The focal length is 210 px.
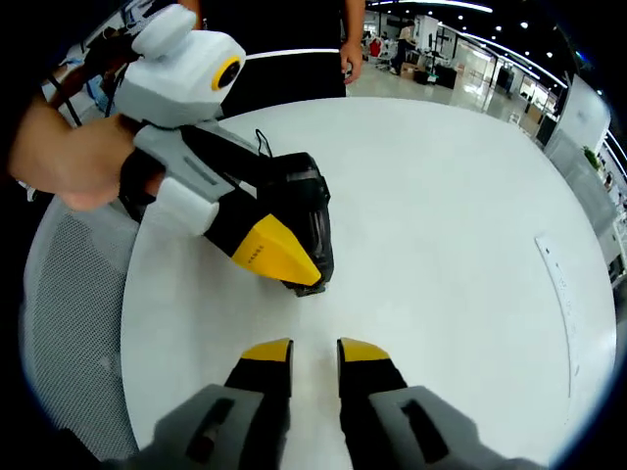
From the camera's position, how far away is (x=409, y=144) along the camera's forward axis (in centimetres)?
28.5

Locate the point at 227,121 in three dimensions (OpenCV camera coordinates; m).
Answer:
(-0.194, -0.261, 0.363)

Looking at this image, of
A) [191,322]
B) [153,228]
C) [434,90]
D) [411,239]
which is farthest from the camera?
[434,90]

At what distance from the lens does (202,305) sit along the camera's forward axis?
166mm

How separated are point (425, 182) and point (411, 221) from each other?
77 millimetres

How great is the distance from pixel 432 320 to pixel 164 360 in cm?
25.4

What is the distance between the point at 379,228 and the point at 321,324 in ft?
0.357

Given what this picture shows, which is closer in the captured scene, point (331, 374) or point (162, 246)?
point (331, 374)

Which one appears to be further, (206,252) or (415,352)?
(206,252)

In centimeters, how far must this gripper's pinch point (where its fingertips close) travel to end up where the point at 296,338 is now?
3.6

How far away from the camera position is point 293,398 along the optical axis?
125 mm

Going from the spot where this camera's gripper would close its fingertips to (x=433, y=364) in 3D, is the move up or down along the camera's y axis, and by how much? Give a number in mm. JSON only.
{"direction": "down", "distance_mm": 41}

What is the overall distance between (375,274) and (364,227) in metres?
0.051

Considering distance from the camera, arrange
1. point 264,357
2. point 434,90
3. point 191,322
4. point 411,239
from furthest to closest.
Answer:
point 434,90 → point 411,239 → point 191,322 → point 264,357

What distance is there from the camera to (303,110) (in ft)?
1.184

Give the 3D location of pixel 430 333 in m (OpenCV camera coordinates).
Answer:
(0.096, 0.078, 0.145)

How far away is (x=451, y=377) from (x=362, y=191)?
0.704 feet

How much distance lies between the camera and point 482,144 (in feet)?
1.024

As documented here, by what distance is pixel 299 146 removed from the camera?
0.932 ft

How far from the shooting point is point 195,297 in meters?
0.170

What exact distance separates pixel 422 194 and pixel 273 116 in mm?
318

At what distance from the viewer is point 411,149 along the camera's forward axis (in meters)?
0.278

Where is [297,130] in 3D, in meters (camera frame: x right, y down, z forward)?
(-0.034, -0.188, 0.311)

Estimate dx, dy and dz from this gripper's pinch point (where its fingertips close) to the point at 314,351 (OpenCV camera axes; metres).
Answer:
(-0.006, 0.023, 0.020)

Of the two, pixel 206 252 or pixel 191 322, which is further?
pixel 206 252

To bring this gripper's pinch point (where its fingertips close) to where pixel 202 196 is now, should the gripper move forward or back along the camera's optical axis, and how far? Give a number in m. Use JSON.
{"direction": "back", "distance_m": 0.046}

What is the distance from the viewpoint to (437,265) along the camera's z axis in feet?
0.580
